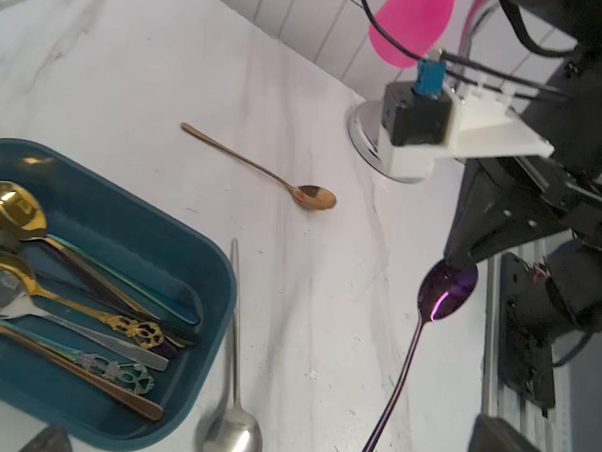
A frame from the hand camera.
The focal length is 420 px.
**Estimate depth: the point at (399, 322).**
49.2 centimetres.

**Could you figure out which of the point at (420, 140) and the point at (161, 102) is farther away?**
The point at (161, 102).

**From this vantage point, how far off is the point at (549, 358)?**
55.1 centimetres.

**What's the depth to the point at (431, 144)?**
23.7 centimetres.

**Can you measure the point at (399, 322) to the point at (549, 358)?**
20.5 centimetres.

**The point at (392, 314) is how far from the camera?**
49.4 centimetres.

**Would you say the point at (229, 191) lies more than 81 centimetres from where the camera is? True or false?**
False.

